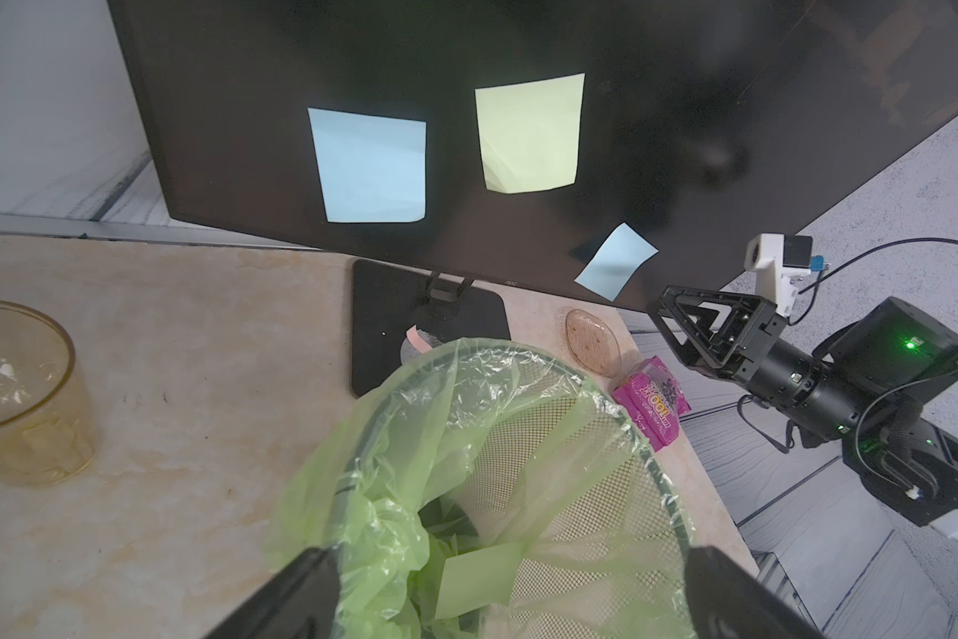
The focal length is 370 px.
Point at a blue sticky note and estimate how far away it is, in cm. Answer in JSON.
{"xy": [370, 150], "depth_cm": 26.5}
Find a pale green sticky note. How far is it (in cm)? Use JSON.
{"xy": [528, 113], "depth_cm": 25.9}
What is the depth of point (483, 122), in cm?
26.0
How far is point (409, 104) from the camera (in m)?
0.24
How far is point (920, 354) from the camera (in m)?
0.28
